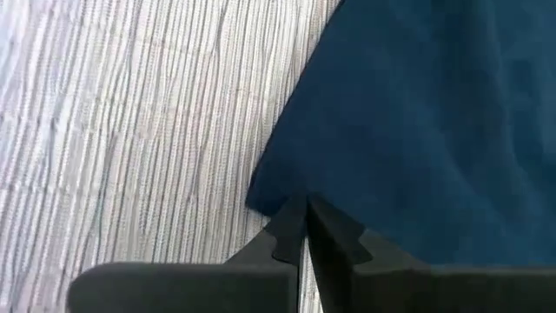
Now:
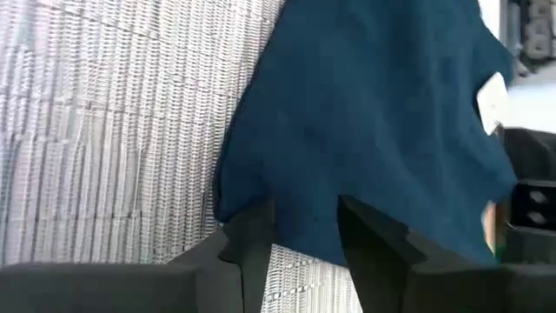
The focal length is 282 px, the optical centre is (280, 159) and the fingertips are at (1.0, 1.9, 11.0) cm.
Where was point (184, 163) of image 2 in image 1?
[235, 159]
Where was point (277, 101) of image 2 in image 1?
[321, 107]
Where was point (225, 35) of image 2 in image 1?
[274, 51]
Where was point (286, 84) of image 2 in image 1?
[330, 92]
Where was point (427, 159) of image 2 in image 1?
[493, 169]
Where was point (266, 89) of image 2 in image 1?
[308, 97]
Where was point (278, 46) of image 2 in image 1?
[321, 58]
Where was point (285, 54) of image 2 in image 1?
[328, 64]
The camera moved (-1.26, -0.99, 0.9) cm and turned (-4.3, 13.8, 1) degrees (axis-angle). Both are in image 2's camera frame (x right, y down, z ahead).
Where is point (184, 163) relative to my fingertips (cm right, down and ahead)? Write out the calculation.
Match in image 1: (235, 159)
Lens distortion: small
Without the rotation = (235, 159) rotated by (4.3, -13.8, -1) degrees = (161, 138)
Shift in y = 138 − 163 = -25 px
Pixels from centre = 138 − 159 = -21 px
Depth = (focal length × move down − pixels from centre × move ahead) ÷ shift = (282 × (-0.99) − (-21) × 0.9) ÷ (-25) = (-279.18 − (-18.9)) ÷ (-25) = -260.28 ÷ (-25) = 10.4 cm
Right of the camera = (x − centre x) × depth ÷ focal length = (184 − 280) × 10.4 ÷ 282 = -3.5 cm
Down from the camera = (y − centre y) × depth ÷ focal length = (163 − 159) × 10.4 ÷ 282 = 0.1 cm
Offset = (right, down, depth) − fingertips = (-3.5, 0.1, 10.4) − (1.0, 1.9, 11.0) = (-4.5, -1.8, -0.6) cm
Between the fingers? no
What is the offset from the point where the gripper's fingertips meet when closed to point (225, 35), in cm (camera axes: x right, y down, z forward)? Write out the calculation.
Match in image 1: (274, 51)
Lens distortion: small
Without the rotation = (274, 51) rotated by (4.3, -13.8, -1) degrees = (201, 22)
Shift in x = 201 − 225 = -24 px
Pixels from centre = 201 − 280 = -79 px
Depth = (focal length × move right − pixels from centre × move ahead) ÷ shift = (282 × (-1.26) − (-79) × 0.9) ÷ (-24) = (-355.32 − (-71.1)) ÷ (-24) = -284.22 ÷ (-24) = 11.8 cm
Right of the camera = (x − centre x) × depth ÷ focal length = (225 − 280) × 11.8 ÷ 282 = -2.3 cm
Down from the camera = (y − centre y) × depth ÷ focal length = (35 − 159) × 11.8 ÷ 282 = -5.2 cm
Offset = (right, down, depth) − fingertips = (-2.3, -5.2, 11.8) − (1.0, 1.9, 11.0) = (-3.3, -7.1, 0.8) cm
Between the fingers? no
